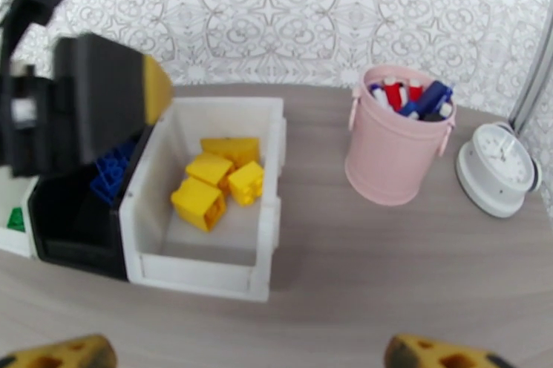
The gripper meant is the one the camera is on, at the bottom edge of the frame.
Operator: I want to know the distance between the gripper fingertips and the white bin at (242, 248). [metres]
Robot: Approximately 0.20 m.
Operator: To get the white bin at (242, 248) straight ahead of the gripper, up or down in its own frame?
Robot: For pointing at the white bin at (242, 248), the required vertical shift in the tool frame is down.
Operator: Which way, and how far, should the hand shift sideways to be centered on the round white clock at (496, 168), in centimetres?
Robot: Should be 27 cm to the right.
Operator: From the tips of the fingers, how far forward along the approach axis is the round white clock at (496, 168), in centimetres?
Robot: That'd be 19 cm.
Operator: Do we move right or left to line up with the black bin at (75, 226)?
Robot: Left for the black bin at (75, 226).
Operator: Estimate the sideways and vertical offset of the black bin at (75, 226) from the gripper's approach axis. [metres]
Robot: The alignment correction needed for the black bin at (75, 226) in the gripper's own frame is 0.21 m to the left and 0.08 m down.
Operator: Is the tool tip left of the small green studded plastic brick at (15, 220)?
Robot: no
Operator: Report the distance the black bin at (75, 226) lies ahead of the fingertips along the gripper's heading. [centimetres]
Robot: I'd say 21 cm.
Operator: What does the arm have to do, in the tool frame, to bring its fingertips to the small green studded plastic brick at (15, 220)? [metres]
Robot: Move 0.30 m to the left, 0.07 m down and 0.20 m forward.
